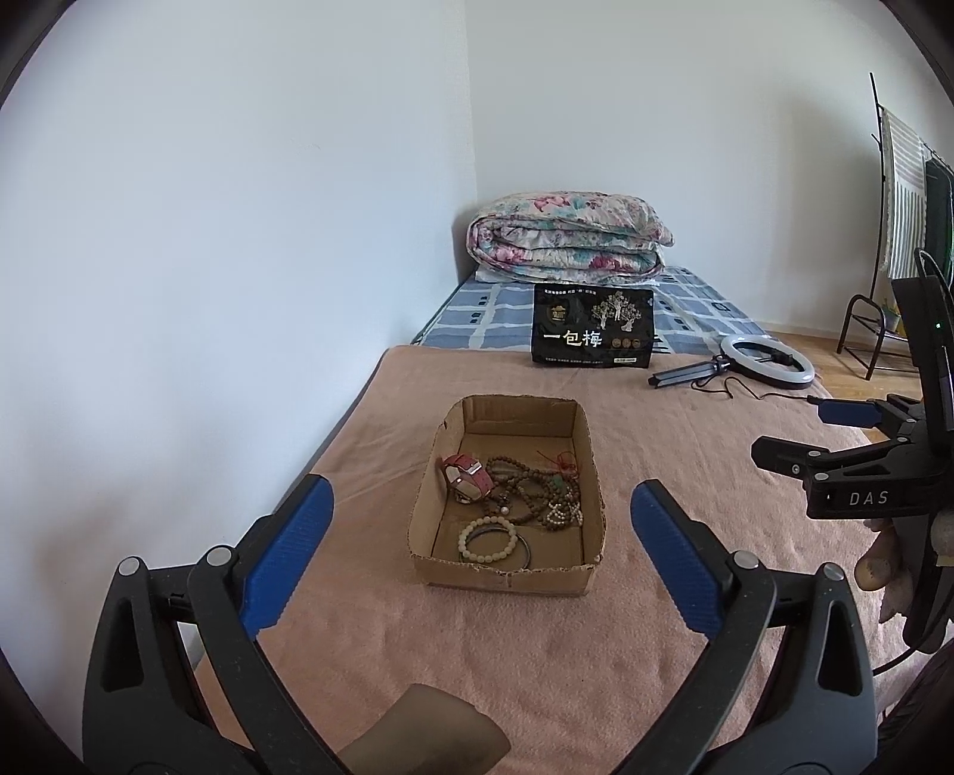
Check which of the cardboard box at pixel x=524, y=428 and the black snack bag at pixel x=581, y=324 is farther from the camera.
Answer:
black snack bag
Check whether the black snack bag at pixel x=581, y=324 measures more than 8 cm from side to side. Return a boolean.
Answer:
true
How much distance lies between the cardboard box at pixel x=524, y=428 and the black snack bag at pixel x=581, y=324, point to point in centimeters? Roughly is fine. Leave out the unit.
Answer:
26
